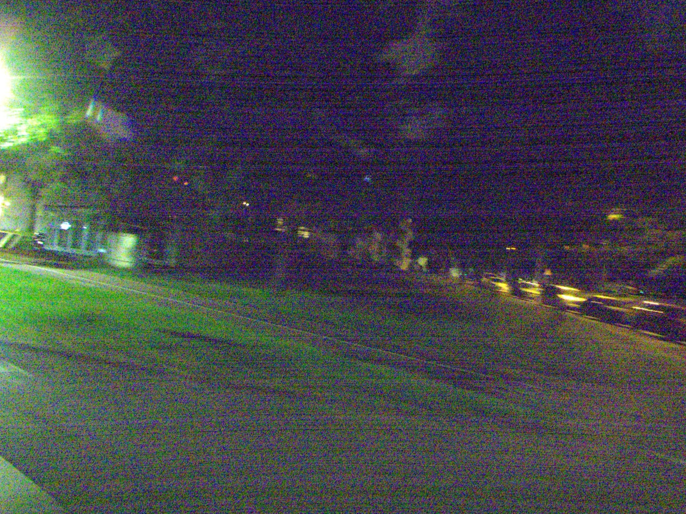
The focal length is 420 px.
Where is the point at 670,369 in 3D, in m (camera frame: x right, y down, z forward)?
(7.56, 2.51, 9.60)

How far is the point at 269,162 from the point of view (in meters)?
12.3

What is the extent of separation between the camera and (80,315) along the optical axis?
655cm

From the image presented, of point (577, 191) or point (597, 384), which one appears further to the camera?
point (577, 191)

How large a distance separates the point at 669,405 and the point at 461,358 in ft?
11.2

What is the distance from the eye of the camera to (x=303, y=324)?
1038 cm

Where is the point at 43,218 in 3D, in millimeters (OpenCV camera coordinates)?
(-21060, -2620, 30140)

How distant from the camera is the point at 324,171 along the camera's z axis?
13558mm

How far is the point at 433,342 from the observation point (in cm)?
997

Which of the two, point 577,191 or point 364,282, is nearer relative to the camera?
point 577,191

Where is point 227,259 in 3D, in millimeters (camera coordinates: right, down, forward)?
(-8680, 169, 32013)

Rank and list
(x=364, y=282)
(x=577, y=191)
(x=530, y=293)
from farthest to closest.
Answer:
(x=530, y=293) > (x=364, y=282) > (x=577, y=191)

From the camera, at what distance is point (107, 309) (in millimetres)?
7398

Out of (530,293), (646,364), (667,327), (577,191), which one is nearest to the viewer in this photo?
(646,364)

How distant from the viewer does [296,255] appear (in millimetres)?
39137

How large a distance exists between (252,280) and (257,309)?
34.5 ft

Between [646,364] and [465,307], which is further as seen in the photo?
[465,307]

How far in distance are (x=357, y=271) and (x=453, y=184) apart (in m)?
23.4

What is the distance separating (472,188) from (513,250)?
219 centimetres

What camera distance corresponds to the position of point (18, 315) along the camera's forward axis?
6.42 meters

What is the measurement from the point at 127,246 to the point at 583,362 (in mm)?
18031

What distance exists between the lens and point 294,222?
611 inches

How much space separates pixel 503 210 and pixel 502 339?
3369 millimetres
